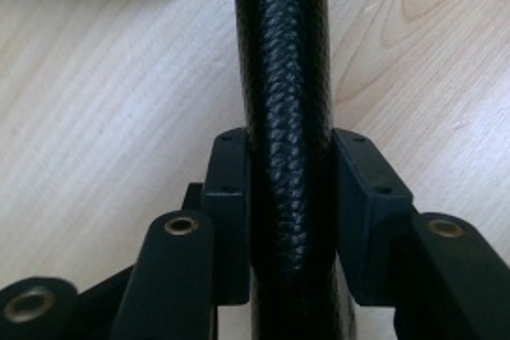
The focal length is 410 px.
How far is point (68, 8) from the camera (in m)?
0.189
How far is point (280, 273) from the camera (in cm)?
8.9
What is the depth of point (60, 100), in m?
0.186
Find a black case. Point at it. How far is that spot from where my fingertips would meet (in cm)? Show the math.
Where the fingertips would meet: pixel (284, 166), depth ~ 11.4 cm
Black case: pixel (285, 55), depth ~ 9.2 cm
Forward = object depth - fingertip depth = 9.2 - 11.4 = -2.2 cm
Right of the fingertips ~ -0.1 cm
Down from the fingertips ~ -2.6 cm
Total distance = sqrt(forward**2 + right**2 + down**2) = sqrt((-2.2)**2 + (-0.1)**2 + (-2.6)**2) = 3.4 cm
